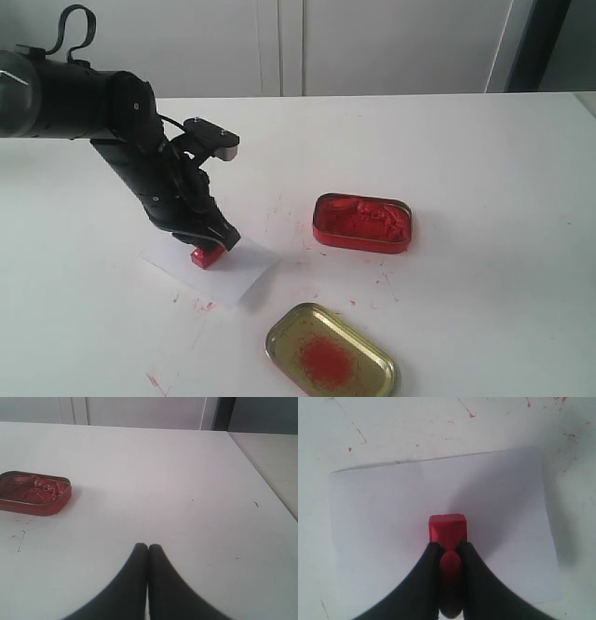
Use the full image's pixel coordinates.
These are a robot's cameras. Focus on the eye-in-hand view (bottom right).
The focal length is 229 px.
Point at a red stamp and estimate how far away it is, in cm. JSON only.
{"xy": [447, 528], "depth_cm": 11.6}
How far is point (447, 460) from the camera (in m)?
0.158
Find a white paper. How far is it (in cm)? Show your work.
Position in the image: (382, 513)
Opposite edges: (334, 549), (548, 523)
Apparent size = sqrt((548 - 334)^2 + (549 - 523)^2) = 216 px
Physical size ≈ 15.0 cm
Distance from the camera = focal length * physical size / apparent size = 229 * 15.0 / 216 = 15.9 cm
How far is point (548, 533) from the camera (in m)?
0.164
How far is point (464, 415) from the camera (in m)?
0.157
